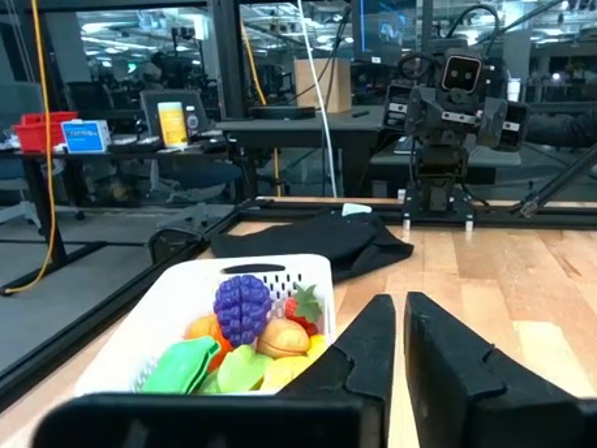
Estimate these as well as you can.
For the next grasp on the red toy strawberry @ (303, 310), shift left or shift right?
Left.
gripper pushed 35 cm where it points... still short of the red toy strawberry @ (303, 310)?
Nope.
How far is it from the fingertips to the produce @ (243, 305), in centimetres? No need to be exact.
About 28 cm.
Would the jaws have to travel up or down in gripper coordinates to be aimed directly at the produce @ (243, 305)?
Down.
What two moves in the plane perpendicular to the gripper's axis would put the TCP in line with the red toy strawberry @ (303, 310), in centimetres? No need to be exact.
6 cm left, 14 cm down.
